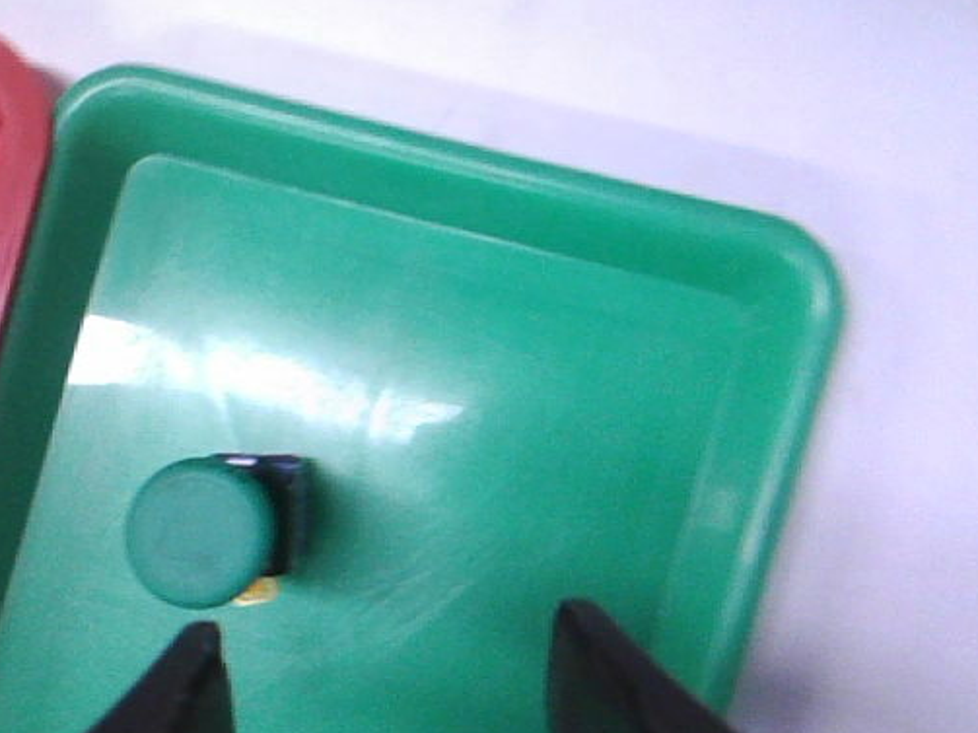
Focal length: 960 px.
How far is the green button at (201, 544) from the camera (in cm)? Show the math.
True size ≈ 3.6 cm
Edges: (201, 459), (201, 607)
Size in pixels = 607 - 459 = 148 px
Distance from the camera = focal length * true size / size in pixels = 960 * 3.6 / 148 = 23.4 cm
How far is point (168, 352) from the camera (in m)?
0.318
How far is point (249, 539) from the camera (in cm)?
23.5
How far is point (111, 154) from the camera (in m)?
0.312
